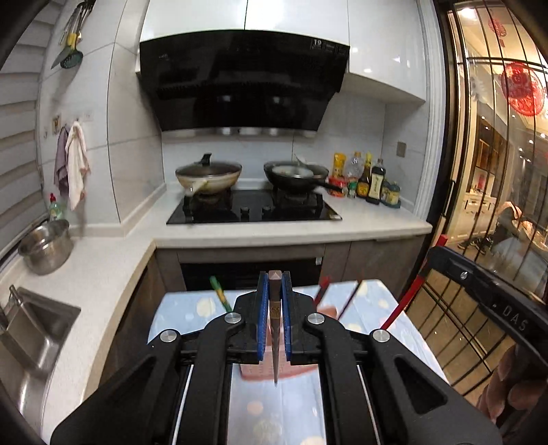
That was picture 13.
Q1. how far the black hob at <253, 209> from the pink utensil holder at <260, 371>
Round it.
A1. 29 inches

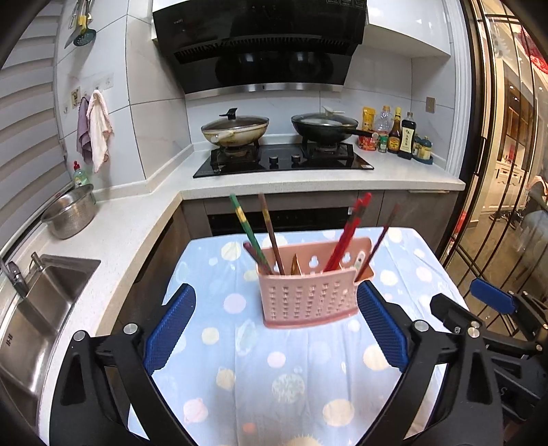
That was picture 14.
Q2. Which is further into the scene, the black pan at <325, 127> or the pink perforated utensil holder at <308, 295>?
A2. the black pan

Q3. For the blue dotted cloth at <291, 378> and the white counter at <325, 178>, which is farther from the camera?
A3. the white counter

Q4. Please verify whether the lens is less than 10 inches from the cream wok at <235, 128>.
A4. no

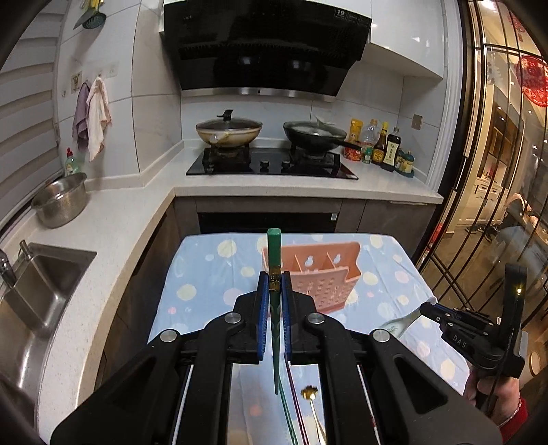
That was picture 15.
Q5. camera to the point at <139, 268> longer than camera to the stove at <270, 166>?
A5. no

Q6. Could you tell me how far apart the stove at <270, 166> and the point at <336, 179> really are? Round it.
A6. 12 inches

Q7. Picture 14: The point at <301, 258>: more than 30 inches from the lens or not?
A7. no

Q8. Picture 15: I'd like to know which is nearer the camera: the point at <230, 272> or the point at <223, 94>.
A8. the point at <230, 272>

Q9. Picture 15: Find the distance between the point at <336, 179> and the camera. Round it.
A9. 34 inches

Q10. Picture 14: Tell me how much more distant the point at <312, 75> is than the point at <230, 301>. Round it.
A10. 20 inches

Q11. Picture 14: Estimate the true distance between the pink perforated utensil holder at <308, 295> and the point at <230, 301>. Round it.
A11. 7 inches

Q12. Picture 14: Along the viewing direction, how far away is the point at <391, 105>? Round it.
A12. 42 inches

